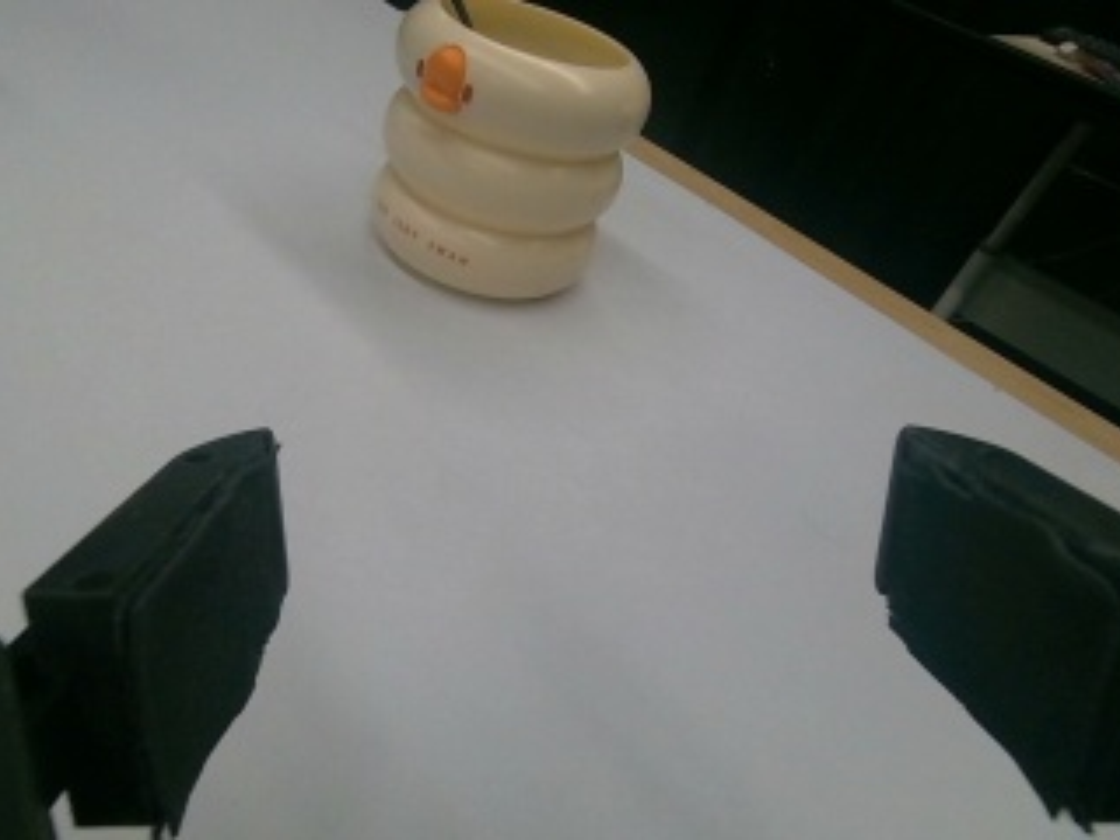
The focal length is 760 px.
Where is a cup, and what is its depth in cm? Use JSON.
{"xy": [509, 148], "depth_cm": 28.3}
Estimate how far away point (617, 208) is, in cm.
44.6
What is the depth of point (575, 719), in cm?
19.3
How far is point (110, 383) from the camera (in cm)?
23.4
